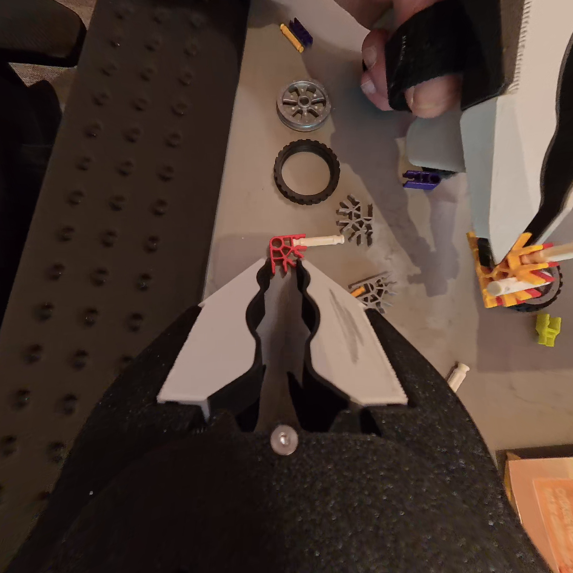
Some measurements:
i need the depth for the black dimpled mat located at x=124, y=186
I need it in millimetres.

Looks like 138 millimetres.

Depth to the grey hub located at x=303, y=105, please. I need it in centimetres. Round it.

It's about 17 centimetres away.

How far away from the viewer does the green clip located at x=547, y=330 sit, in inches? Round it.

About 6 inches from the camera.

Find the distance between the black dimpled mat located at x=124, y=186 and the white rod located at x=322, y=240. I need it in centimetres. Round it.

Somewhere around 12 centimetres.

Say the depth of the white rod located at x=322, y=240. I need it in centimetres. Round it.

Close to 15 centimetres.

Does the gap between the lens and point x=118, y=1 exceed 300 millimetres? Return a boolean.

false

